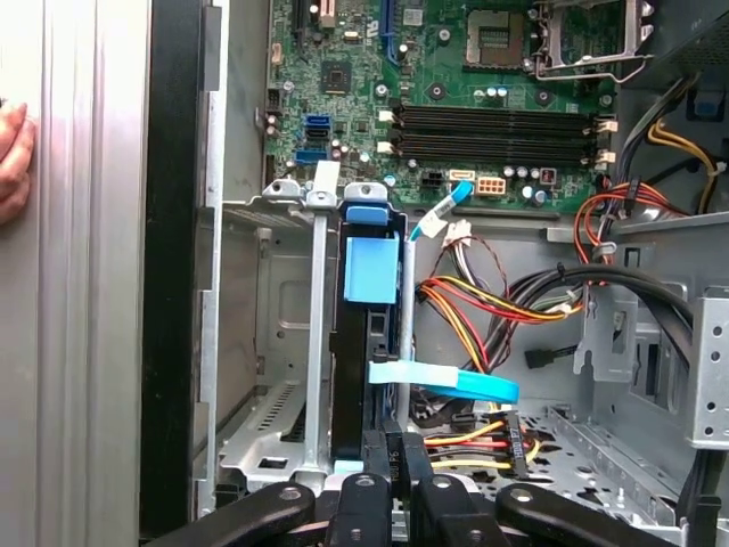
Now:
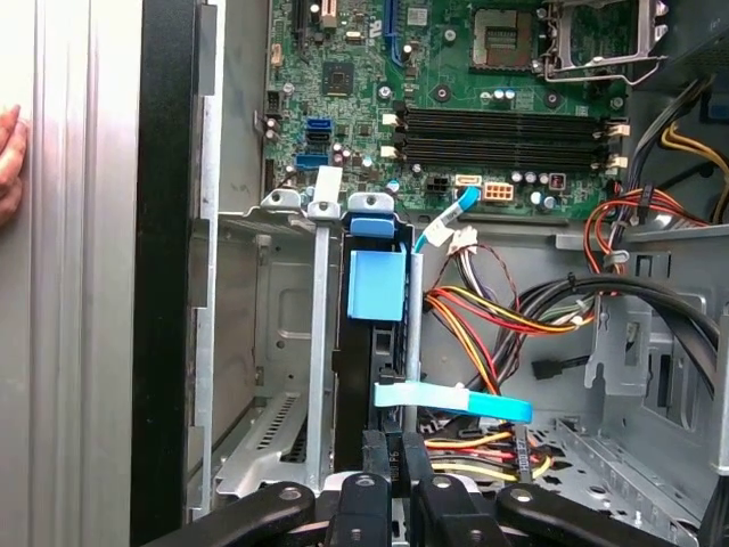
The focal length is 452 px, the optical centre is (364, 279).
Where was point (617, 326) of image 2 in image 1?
[605, 315]
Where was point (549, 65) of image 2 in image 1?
[540, 64]
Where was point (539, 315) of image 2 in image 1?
[530, 304]
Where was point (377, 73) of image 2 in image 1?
[374, 72]
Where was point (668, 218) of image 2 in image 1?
[655, 212]
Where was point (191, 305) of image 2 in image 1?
[197, 289]
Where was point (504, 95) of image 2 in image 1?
[496, 92]
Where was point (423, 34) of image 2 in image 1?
[418, 34]
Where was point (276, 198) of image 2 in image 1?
[276, 188]
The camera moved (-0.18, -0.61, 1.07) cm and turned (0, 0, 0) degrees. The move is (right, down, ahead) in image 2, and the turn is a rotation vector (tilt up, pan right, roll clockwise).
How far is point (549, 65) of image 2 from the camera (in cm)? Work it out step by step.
In image 1: (540, 64)
Lens distortion: small
Without the rotation = (540, 64) rotated by (0, 0, 0) degrees = (540, 64)
Parallax in x = 540 - 549 = -9 px, too small to triangulate
Depth ≈ 30.2 cm
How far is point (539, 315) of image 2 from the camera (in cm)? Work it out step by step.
In image 1: (530, 304)
Lens distortion: small
Without the rotation = (530, 304) rotated by (0, 0, 0) degrees = (530, 304)
Parallax in y = 304 - 315 = -11 px
Pixels from centre = 304 - 279 = 25 px
Depth = (focal length * move down - pixels from centre * move ahead) / parallax = (452 * (-0.61) - 25 * 1.07) / (-11) = (-275.72 - 26.75) / (-11) = -302.47 / (-11) = 27.5 cm
